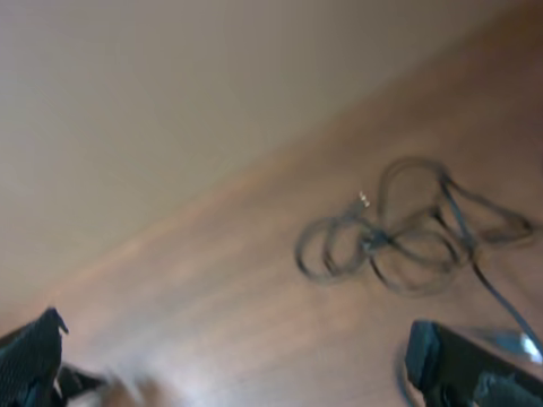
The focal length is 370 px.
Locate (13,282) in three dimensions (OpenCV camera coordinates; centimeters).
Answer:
(-60.7, 18.5, 80.6)

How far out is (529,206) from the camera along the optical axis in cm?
48.5

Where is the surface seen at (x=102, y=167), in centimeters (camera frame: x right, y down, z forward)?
(-32.5, -6.9, 67.7)

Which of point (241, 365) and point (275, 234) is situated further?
point (275, 234)

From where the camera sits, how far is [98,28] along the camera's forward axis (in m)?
0.520

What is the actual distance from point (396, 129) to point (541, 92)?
201 mm

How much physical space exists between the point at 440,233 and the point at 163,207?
536 mm

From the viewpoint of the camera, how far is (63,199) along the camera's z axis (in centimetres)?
69.8

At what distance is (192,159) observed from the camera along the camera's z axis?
723 millimetres

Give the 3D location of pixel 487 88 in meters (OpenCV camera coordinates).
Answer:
(0.344, -0.184, 0.615)

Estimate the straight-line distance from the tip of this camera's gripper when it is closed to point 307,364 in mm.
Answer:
436

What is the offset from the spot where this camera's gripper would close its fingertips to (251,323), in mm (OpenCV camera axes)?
(-23, 149, 464)

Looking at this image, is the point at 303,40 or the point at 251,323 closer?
the point at 251,323

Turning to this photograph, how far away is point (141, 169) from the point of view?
703 mm

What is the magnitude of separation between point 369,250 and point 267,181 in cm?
25.8

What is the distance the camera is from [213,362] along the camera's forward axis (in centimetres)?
54.9

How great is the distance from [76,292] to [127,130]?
0.409 metres

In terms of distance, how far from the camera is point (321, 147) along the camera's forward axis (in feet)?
2.322

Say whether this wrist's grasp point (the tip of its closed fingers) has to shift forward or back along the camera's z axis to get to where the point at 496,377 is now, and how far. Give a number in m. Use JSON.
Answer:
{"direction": "back", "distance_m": 0.024}

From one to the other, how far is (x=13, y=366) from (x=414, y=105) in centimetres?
69.6

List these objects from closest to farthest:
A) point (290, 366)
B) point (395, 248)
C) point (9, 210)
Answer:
point (290, 366) → point (395, 248) → point (9, 210)

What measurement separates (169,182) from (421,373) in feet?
2.296

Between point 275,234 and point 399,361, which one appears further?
point 275,234

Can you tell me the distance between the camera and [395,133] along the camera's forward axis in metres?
0.646

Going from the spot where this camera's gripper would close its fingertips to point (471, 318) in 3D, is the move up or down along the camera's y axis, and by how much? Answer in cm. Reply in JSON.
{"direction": "down", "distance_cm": 9.8}

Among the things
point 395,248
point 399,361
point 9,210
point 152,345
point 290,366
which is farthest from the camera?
point 9,210

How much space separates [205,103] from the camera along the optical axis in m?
0.650
